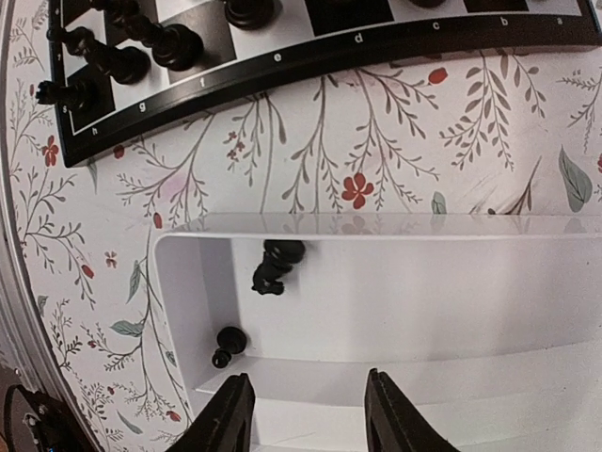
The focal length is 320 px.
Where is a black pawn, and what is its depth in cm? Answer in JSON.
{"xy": [230, 338], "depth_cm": 15.5}
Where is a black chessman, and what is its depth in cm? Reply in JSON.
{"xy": [283, 254], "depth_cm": 13.4}
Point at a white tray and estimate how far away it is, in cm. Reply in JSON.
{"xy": [477, 310], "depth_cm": 14.2}
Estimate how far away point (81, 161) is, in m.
0.14
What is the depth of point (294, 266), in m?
0.15
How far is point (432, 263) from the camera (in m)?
0.14
